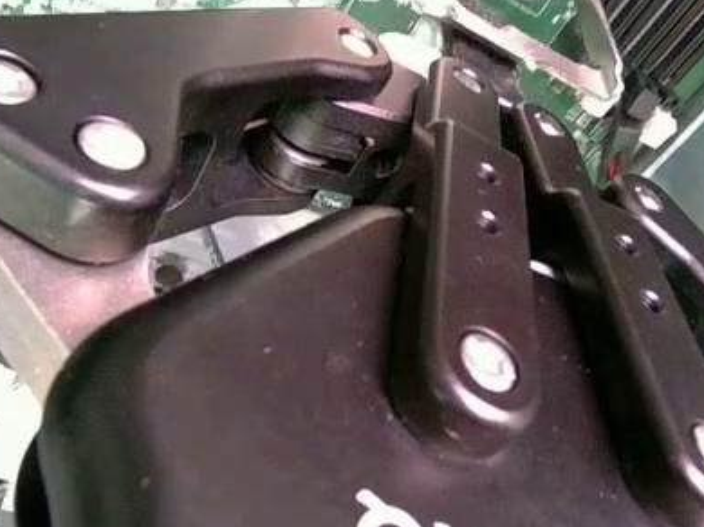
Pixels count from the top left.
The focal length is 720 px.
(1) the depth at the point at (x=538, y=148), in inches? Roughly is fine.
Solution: Approximately 4 in.
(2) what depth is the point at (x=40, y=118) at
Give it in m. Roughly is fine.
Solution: Approximately 0.07 m.
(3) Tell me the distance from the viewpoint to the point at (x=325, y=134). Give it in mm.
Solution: Approximately 106 mm.
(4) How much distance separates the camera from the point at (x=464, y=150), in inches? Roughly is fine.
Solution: Approximately 4 in.
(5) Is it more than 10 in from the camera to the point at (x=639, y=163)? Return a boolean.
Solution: False
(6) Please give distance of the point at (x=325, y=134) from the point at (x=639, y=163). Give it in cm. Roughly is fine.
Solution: Approximately 15 cm.
